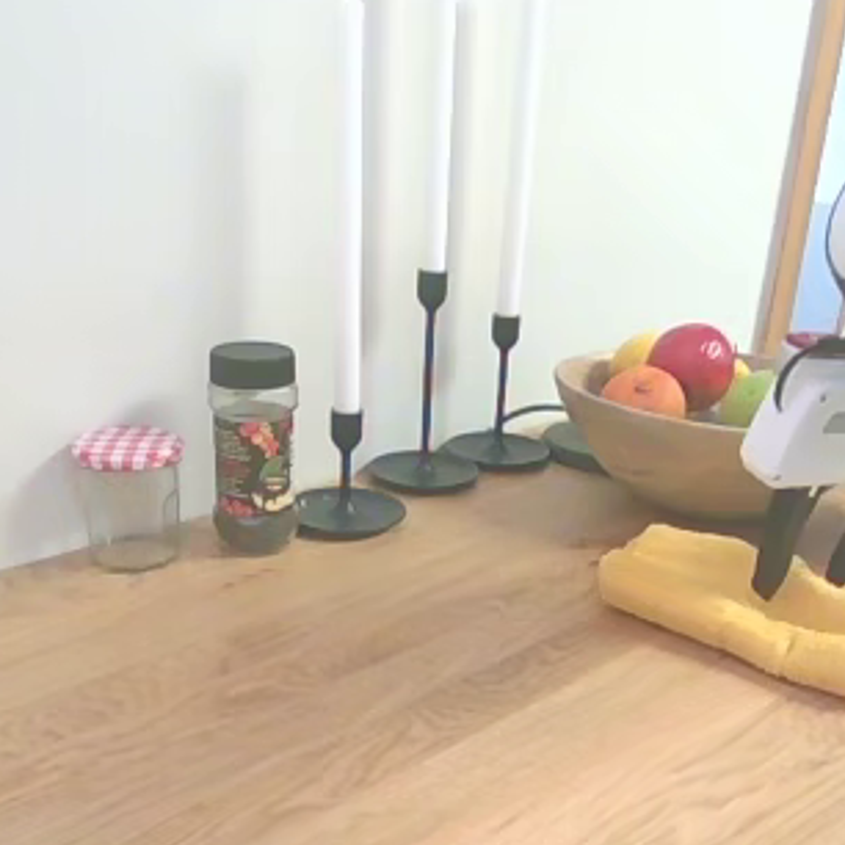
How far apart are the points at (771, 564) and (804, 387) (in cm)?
15.0
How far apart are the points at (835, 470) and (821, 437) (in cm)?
3.5
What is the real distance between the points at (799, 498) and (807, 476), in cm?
3.1
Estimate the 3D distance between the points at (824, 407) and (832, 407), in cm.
0.8
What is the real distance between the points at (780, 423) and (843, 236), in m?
0.141
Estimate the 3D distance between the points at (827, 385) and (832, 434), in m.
0.041
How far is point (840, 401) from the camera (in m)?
0.660
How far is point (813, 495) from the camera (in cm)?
71.2
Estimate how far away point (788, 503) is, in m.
0.726
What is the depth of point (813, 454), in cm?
67.6
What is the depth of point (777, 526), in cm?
74.1
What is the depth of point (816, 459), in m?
0.680
